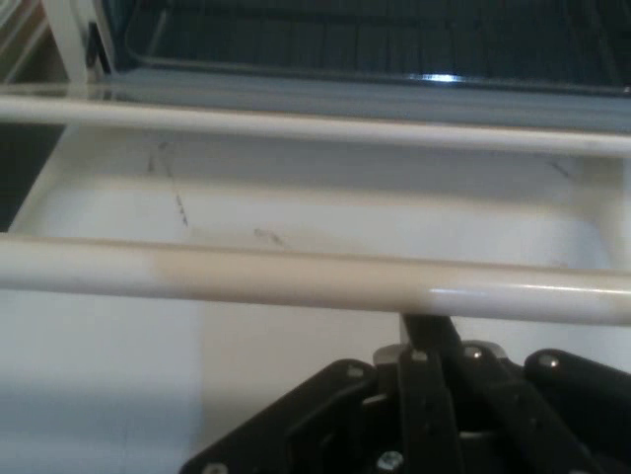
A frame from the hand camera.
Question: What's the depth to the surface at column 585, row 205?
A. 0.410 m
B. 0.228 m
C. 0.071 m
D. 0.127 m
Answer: A

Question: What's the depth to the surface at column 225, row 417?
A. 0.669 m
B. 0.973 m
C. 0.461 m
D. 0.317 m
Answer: D

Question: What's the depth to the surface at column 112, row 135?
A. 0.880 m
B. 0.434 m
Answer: B

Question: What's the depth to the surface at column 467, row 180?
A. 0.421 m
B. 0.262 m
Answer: A

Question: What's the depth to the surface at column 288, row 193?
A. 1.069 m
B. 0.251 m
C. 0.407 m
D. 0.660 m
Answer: C

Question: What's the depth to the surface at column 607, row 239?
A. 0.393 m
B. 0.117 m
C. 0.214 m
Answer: A

